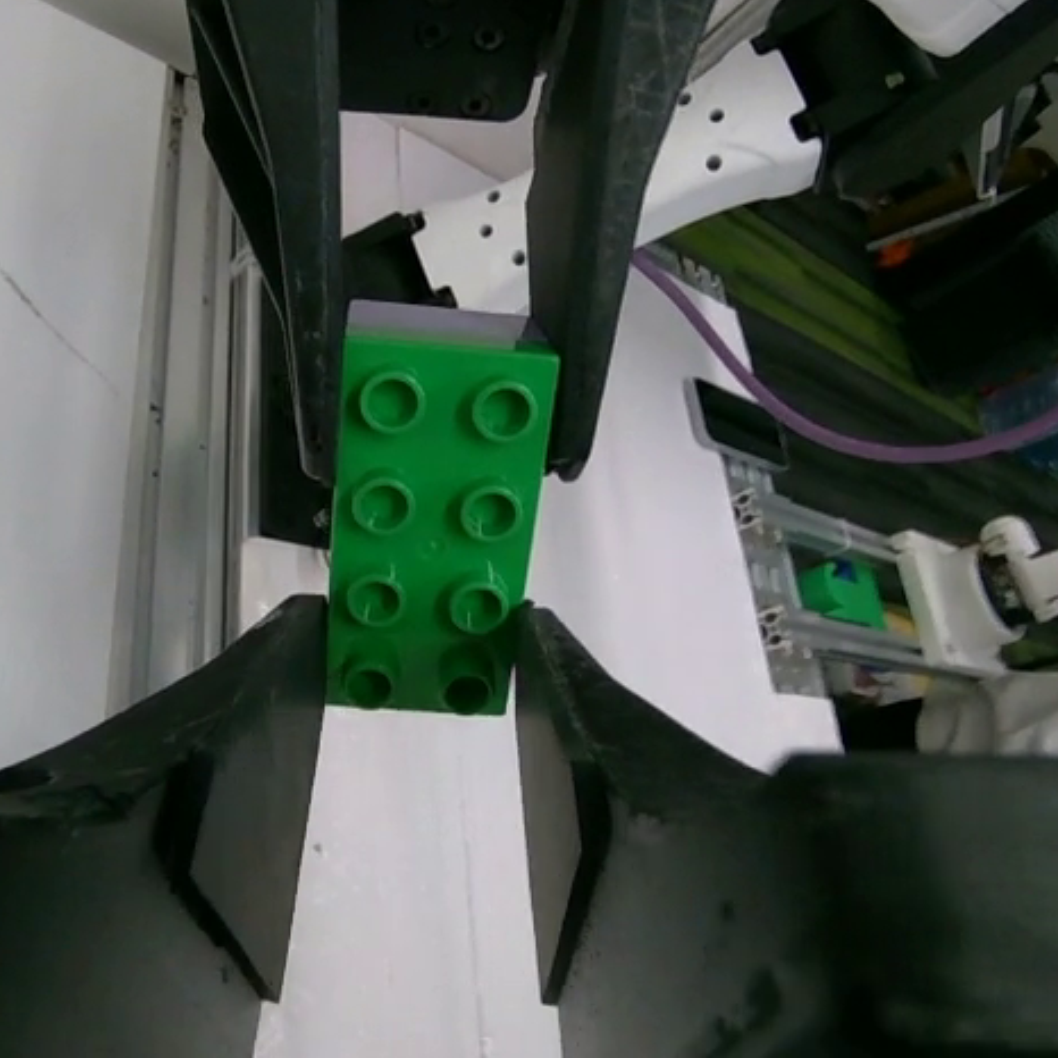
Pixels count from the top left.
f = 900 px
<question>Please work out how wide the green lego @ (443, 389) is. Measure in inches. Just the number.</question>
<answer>1.2</answer>
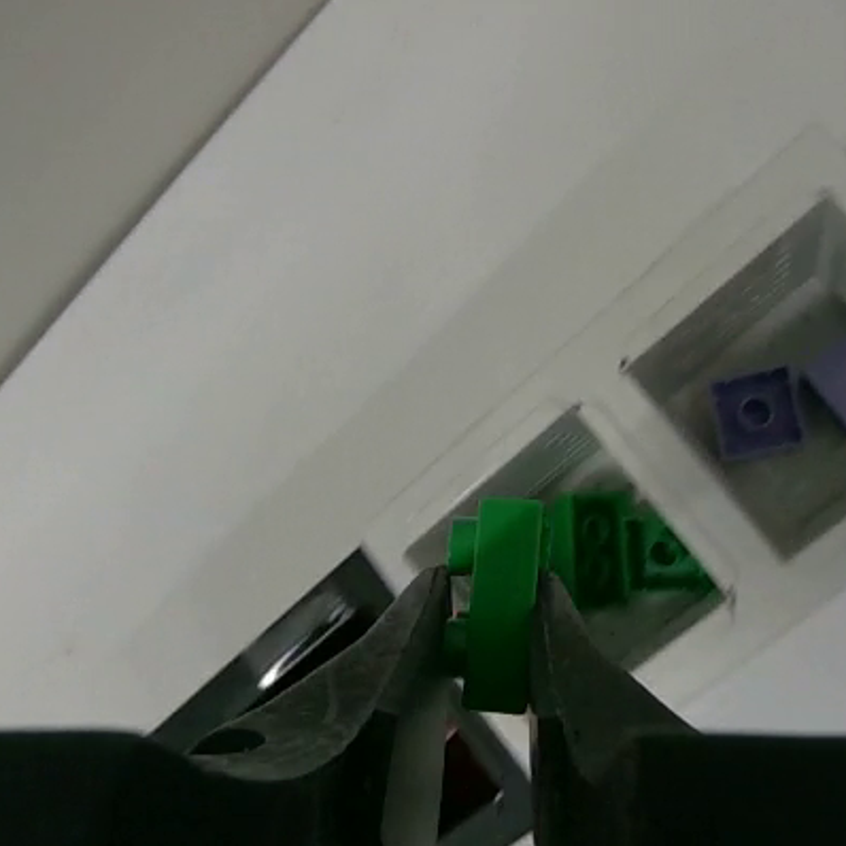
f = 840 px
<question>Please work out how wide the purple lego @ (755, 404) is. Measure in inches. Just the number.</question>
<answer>1.3</answer>
